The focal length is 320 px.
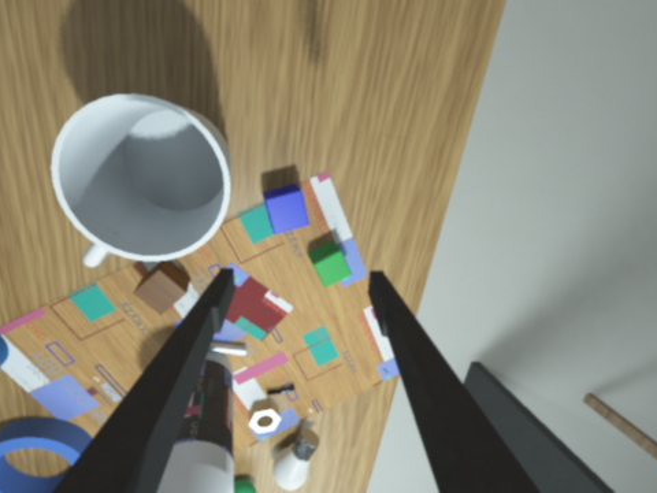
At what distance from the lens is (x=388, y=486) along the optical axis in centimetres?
182.7

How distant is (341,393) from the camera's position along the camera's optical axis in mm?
408

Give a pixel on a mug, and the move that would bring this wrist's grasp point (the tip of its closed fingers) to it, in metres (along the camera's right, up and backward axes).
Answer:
[141,177], offset (-0.146, 0.074, -0.110)

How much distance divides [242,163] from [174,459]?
23.9cm

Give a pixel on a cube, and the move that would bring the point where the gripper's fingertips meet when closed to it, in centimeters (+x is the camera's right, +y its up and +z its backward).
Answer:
(163,286), offset (-13.2, -1.9, -11.9)

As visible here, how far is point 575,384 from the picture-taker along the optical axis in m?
1.923

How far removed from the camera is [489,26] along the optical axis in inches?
11.84

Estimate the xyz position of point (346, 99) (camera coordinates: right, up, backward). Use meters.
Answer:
(0.013, 0.130, -0.287)

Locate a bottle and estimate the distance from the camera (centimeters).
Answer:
[205,434], 24.5 centimeters

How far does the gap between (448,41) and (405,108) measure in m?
0.064

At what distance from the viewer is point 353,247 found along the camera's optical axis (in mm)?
339

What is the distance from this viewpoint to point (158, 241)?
200 millimetres

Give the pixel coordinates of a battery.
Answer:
(227,348)

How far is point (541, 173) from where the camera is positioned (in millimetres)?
1353

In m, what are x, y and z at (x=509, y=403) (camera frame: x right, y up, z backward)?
(0.735, -0.649, -1.420)

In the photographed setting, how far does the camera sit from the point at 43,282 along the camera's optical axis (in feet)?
0.866

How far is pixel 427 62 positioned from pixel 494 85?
1.065m

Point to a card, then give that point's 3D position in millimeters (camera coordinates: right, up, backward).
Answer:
(255,306), at (-80, -62, -330)

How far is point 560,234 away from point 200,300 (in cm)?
172.2

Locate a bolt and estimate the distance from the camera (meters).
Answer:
(282, 390), 0.373 meters
